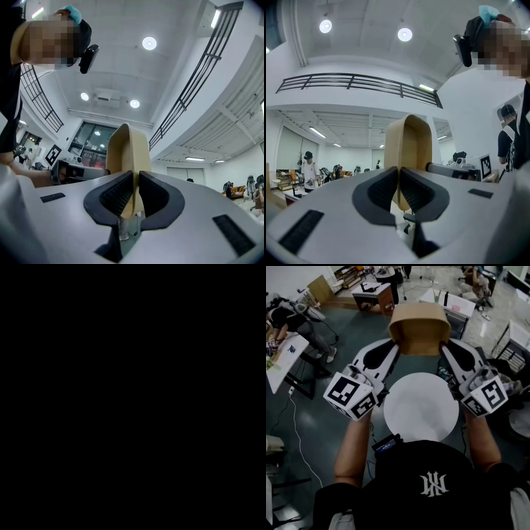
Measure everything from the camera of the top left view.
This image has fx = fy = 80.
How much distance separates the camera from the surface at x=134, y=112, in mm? Approx. 4996 millimetres
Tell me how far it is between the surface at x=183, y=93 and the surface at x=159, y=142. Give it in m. Approx. 1.912 metres
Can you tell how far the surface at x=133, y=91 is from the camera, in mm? Approx. 3940 millimetres
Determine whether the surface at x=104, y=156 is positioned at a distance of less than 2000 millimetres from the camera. No
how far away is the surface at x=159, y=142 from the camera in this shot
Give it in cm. Approx. 285.7 centimetres
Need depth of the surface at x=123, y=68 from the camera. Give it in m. Approx. 3.073 metres
